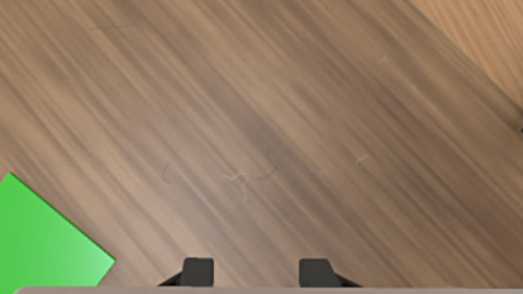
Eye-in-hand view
I need to move sideways to line up with the tile, and the move is 4.3 in left.
The photo places the tile at a depth of 10.7 in.
